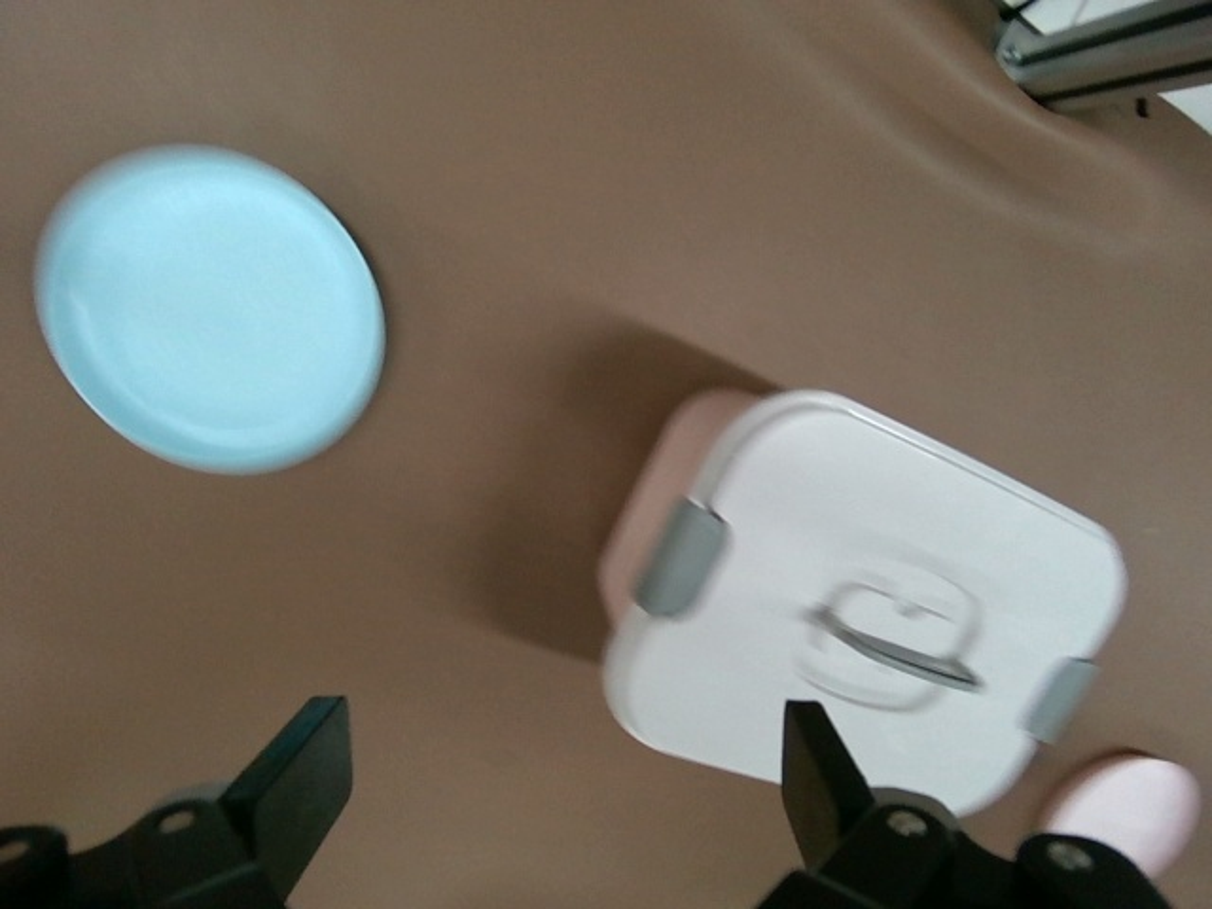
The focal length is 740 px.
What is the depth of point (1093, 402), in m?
0.637
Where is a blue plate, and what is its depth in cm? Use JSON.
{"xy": [209, 311], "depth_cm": 44.6}
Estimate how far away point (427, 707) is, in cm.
56.8
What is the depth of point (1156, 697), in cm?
77.5
